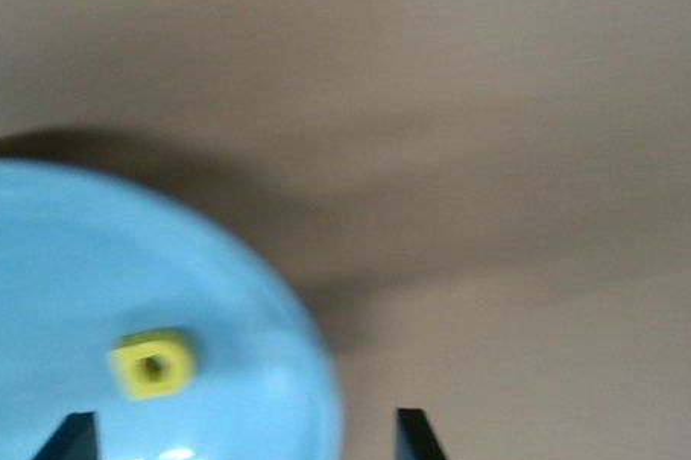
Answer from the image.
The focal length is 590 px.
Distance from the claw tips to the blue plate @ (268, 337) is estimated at 4.2 centimetres.
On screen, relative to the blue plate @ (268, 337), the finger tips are lower.
